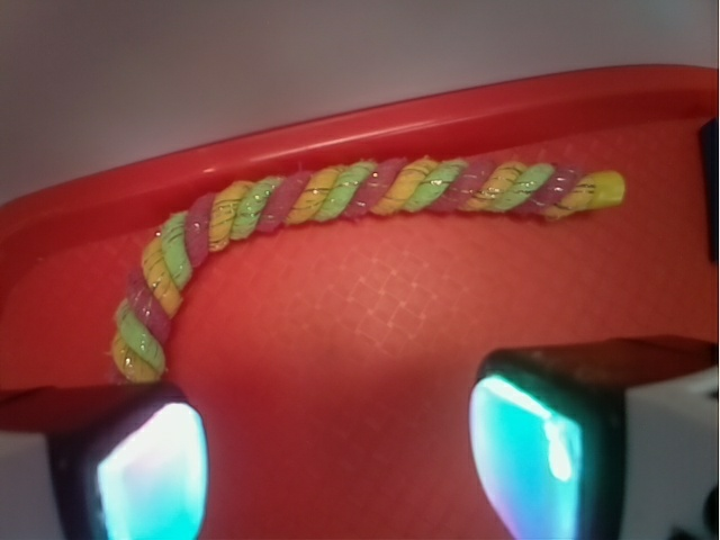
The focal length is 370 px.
What's the camera depth reading for the point at (44, 330)?
12.8 centimeters.
Guess how far the point at (92, 353) is from the lens.
12.7 centimeters.
What's the camera depth reading for the point at (141, 244)?
13.2 centimeters.
Does the point at (234, 349) fall at a range of less than 5 centimeters from the camera?
No.
